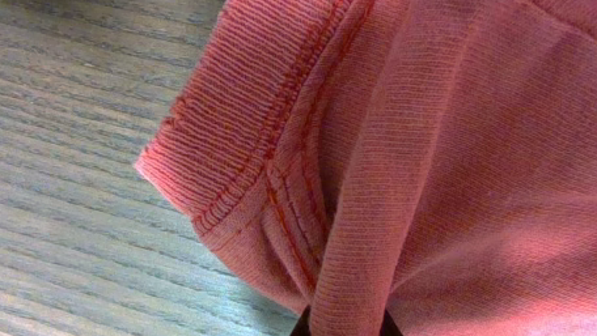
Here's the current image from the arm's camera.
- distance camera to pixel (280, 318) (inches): 4.0
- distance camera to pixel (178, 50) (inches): 3.5
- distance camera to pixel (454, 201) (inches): 3.2
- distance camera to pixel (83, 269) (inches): 4.3
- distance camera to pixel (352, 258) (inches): 3.0
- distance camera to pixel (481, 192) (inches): 3.1
